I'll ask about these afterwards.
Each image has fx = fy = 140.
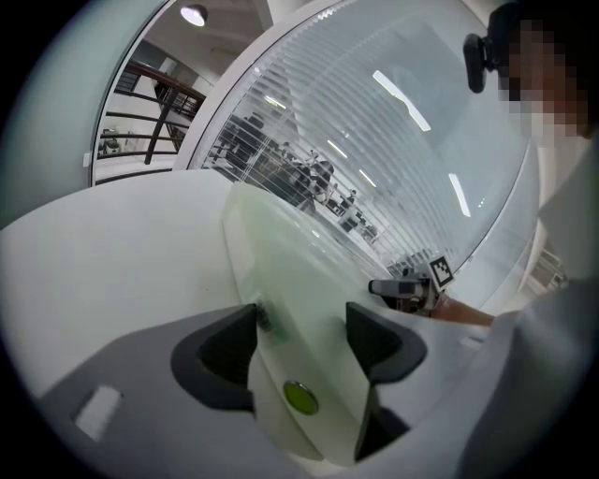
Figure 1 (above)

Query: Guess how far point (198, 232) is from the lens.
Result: Approximately 13.7 cm.
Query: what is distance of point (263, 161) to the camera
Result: Depth: 34.7 cm.
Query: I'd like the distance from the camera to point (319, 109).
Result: Roughly 28.0 cm from the viewpoint.
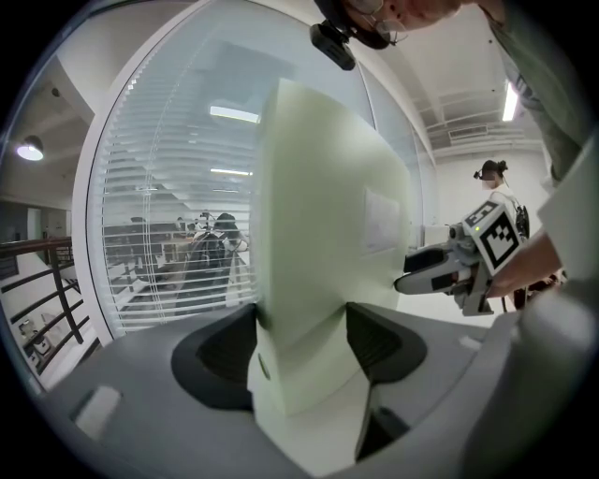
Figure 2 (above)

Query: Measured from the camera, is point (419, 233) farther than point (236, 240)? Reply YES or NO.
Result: YES.
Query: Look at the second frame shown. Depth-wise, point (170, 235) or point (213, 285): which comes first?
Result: Closer: point (170, 235)
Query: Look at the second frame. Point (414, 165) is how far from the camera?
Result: Somewhere near 101.8 cm.
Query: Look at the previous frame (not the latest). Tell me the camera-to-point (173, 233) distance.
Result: The depth is 11.2 cm.
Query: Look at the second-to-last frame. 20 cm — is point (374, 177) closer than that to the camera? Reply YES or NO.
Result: NO.
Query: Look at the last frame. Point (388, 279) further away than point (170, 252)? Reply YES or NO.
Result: NO.
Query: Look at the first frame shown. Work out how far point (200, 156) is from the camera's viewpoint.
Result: It's about 30.5 cm away.
